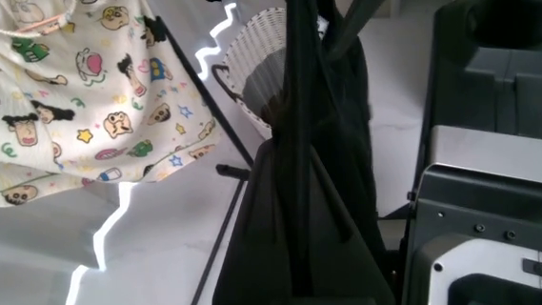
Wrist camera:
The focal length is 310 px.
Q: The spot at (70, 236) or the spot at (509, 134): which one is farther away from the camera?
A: the spot at (70, 236)
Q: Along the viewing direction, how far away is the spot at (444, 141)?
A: 334 millimeters
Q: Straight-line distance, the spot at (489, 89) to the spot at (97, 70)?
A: 511 millimeters
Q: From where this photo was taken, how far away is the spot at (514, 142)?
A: 322 millimeters
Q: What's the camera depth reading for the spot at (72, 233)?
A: 1101 millimeters
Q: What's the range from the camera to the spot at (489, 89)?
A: 358 millimeters
